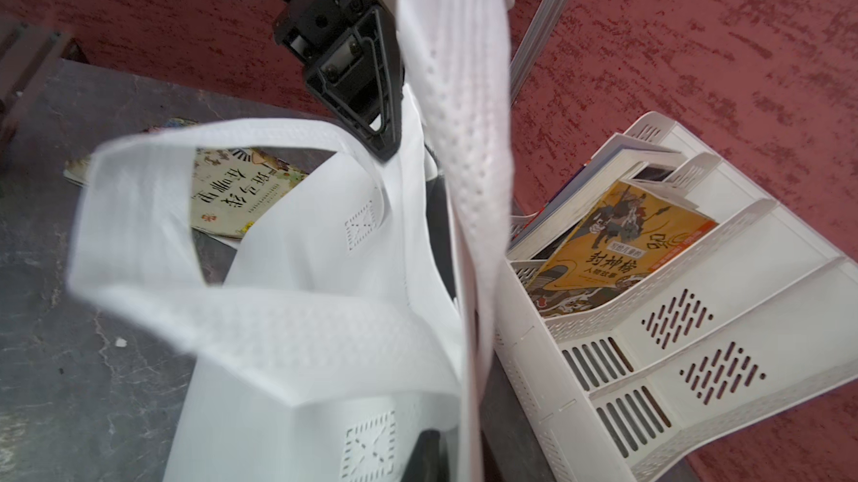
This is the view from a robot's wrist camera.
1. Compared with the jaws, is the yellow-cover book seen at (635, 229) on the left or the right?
Right for the yellow-cover book seen at (635, 229).
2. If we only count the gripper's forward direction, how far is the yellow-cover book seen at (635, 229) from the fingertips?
10.7 inches or so.
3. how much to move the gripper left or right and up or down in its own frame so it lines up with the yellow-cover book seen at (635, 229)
Go 7.9 inches to the right and 1.6 inches down.
